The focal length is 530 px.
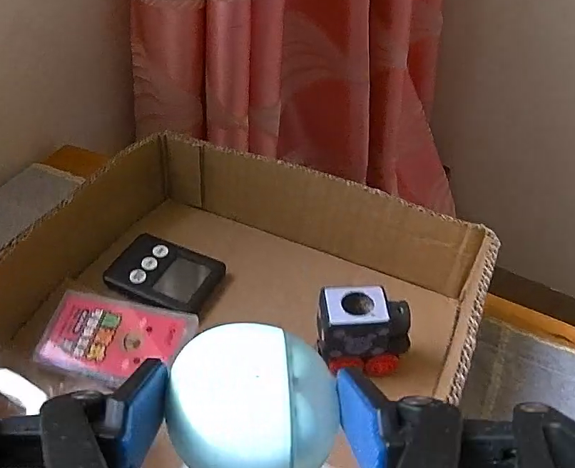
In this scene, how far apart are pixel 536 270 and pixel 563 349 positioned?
0.82 metres

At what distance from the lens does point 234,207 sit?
1.300 feet

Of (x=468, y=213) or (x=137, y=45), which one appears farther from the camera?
(x=468, y=213)

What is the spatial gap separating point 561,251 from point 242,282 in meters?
0.91

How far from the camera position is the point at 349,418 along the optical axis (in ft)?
0.39

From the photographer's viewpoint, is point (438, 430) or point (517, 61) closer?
point (438, 430)

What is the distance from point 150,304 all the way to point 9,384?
117 mm

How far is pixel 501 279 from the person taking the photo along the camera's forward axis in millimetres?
1121

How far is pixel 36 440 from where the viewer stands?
8.6 centimetres

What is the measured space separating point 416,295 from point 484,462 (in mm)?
273

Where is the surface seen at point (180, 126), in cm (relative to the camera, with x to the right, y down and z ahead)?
(-11.2, -11.4, 54.6)

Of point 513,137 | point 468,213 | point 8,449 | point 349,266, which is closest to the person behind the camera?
point 8,449

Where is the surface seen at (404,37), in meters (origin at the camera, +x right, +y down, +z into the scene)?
(0.158, -0.261, 0.663)

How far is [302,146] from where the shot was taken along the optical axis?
0.73 metres

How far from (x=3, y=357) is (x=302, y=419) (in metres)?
0.19

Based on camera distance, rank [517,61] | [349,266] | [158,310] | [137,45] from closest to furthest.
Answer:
[158,310], [349,266], [137,45], [517,61]

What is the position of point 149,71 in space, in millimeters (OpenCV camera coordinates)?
(-143, -171, 527)

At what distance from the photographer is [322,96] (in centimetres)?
67.2

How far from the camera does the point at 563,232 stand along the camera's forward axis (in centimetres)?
100.5

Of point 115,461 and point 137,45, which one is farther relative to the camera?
point 137,45

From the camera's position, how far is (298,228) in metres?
0.38

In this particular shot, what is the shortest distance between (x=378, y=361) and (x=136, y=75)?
42.1cm

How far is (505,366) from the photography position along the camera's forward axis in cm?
32.6
